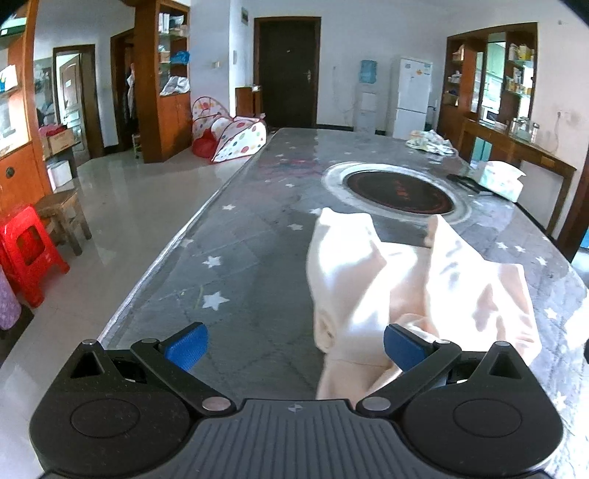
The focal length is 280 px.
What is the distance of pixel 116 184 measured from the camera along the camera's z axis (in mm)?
2378

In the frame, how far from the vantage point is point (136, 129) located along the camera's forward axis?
10.166 ft

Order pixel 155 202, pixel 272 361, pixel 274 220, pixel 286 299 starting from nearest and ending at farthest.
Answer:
pixel 272 361, pixel 286 299, pixel 274 220, pixel 155 202

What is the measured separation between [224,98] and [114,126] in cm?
191.0

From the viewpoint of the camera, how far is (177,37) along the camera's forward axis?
7.984ft

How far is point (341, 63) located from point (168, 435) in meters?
4.587

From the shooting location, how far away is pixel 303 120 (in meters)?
4.061

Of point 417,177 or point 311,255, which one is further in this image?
point 417,177

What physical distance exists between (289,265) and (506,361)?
0.253m

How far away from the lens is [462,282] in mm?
256

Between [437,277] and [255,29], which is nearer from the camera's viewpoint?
[437,277]

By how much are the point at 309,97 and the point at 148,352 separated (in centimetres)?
458.0

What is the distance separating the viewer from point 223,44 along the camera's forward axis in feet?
8.681

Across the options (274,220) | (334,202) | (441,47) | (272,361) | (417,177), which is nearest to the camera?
(272,361)

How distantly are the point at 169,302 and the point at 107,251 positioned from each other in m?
1.605

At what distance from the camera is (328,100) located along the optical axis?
379.3 centimetres

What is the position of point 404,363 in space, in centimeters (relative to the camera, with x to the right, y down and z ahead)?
(4.6, 4.5, 10.6)

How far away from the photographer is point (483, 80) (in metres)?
2.574

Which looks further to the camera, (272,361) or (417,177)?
(417,177)

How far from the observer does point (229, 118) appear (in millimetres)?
3044

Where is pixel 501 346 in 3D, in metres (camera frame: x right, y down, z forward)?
(0.074, 0.032, 0.075)

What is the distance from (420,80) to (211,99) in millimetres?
2918

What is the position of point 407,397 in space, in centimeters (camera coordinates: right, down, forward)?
(2.9, 3.6, 6.0)
